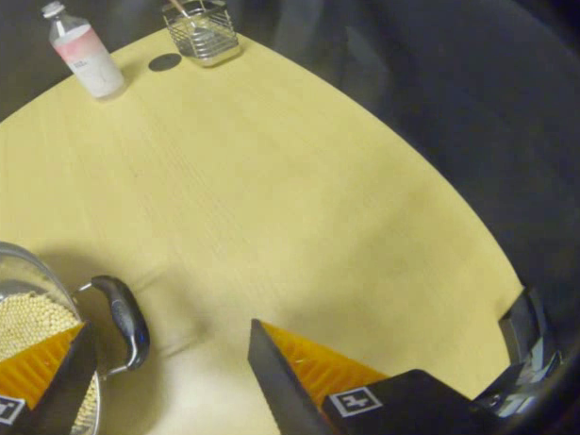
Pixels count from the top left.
Is distance camera to the bare yellow wooden counter at 241,181 smaller than 700 mm? Yes or no?
Answer:
yes
How much depth separates the small pink-and-white bottle at 83,53 from the spot at 238,13? A rough figure will do.
Answer:
256 mm
The spot at 326,45 — depth? A rough figure will do.
Answer:
634 mm
